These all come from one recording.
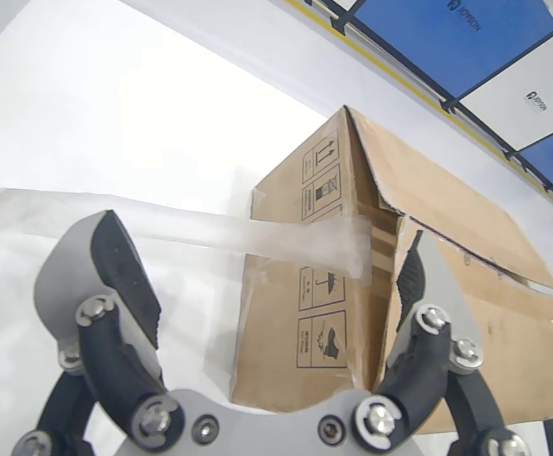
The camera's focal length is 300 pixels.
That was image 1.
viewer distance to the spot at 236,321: 12.0 inches
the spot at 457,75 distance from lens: 101.4 inches
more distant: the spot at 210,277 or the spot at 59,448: the spot at 210,277
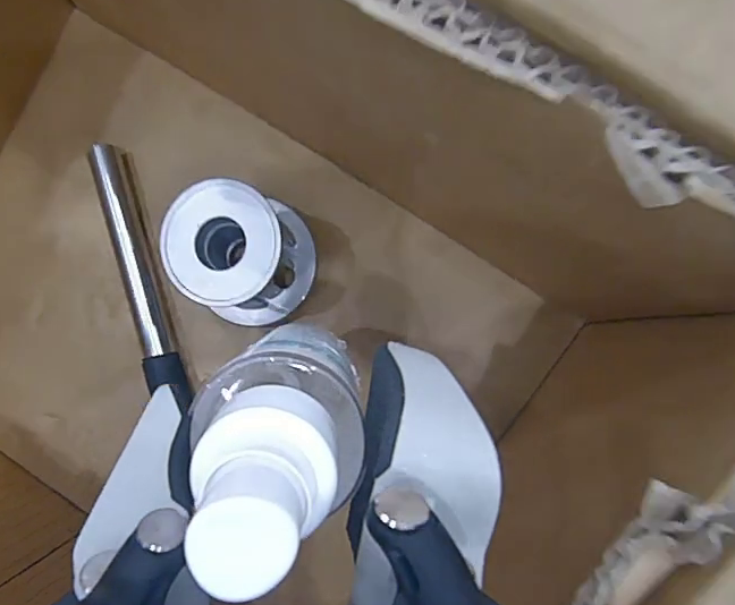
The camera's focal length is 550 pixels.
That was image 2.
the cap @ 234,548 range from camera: 2.8 inches
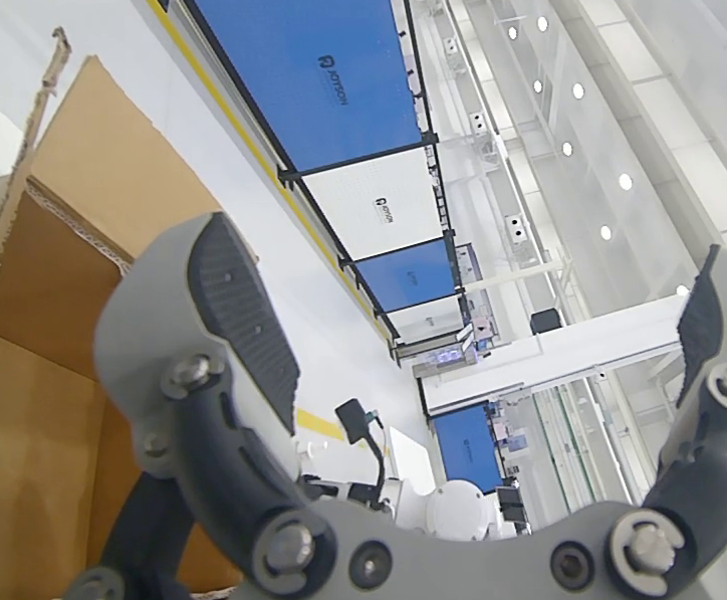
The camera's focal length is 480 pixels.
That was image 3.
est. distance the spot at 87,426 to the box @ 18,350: 4.4 inches
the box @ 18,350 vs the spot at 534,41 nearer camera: the box @ 18,350
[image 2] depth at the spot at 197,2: 6.8 inches
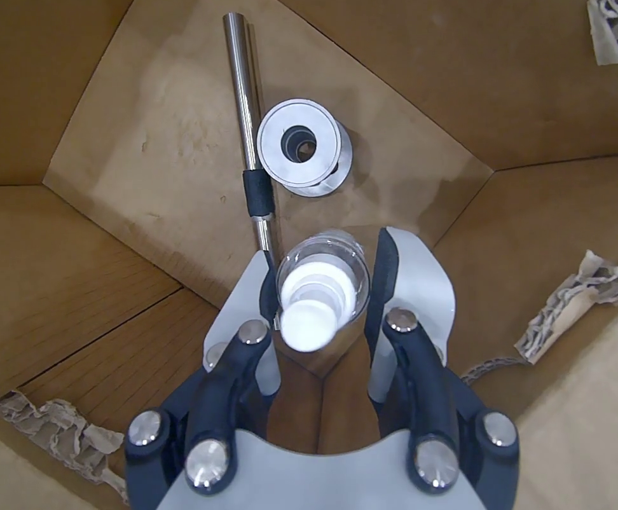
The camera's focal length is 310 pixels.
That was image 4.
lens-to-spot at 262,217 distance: 9.4 inches
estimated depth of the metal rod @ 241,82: 8.4 inches
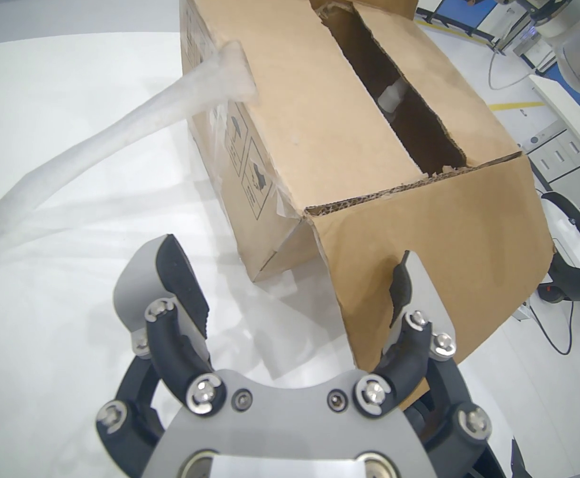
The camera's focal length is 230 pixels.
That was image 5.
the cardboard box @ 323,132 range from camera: 5.6 inches
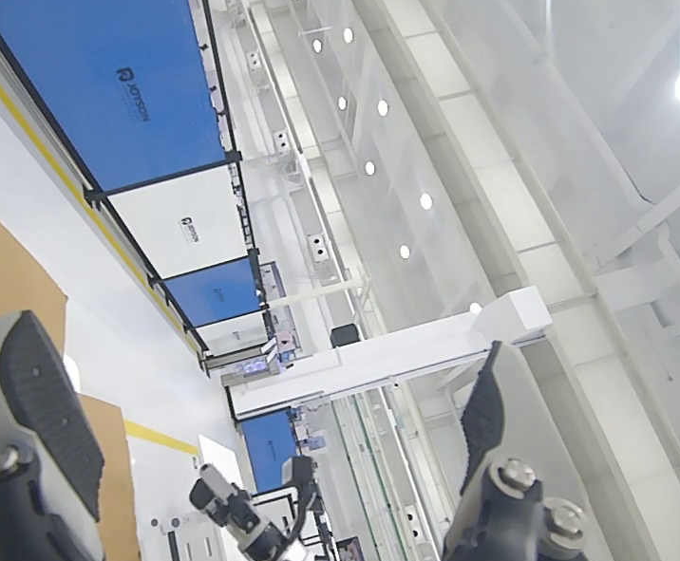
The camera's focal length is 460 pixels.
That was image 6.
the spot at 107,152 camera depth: 111.0 inches
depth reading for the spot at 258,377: 257.1 inches
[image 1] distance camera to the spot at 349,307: 7.4 inches
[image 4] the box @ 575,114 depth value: 4.2 inches
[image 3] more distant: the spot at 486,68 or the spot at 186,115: the spot at 486,68
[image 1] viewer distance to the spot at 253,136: 16.4 inches
